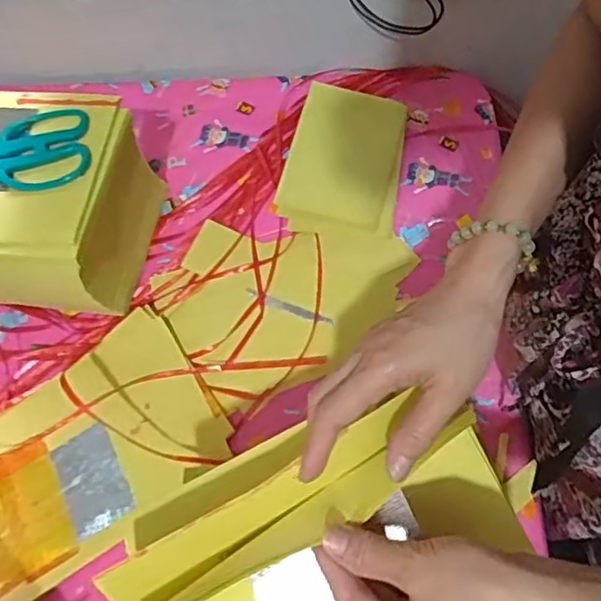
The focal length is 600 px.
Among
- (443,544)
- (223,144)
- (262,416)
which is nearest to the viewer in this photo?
(443,544)

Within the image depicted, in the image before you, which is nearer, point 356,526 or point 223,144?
point 356,526

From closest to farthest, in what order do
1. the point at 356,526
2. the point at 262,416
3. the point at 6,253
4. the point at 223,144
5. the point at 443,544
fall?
the point at 443,544 < the point at 356,526 < the point at 6,253 < the point at 262,416 < the point at 223,144

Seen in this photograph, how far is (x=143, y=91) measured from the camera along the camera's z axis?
30.70 inches

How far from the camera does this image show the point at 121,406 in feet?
2.092

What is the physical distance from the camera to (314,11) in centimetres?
66.3

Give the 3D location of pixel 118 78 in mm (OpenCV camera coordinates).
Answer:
(-236, -295, 802)

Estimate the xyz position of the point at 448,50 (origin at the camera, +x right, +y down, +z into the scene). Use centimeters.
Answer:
(17.7, -30.1, 66.7)

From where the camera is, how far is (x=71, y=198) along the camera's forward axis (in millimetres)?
550

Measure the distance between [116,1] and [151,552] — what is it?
1.895 feet

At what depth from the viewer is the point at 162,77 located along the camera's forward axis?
78.5 centimetres

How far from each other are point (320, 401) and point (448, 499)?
0.112 metres

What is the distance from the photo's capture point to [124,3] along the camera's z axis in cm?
67.8

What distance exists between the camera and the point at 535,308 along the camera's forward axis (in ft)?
1.450

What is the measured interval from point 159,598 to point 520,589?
0.678 feet

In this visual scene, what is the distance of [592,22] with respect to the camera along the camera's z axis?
13.59 inches

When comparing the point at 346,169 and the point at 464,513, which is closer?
the point at 464,513

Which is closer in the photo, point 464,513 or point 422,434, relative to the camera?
point 422,434

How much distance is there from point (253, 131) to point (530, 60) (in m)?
0.353

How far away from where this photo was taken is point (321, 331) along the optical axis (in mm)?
636

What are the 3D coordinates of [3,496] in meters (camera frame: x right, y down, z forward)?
(-0.259, 0.168, 0.636)

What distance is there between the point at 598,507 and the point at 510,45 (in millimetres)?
491

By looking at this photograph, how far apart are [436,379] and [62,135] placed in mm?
414
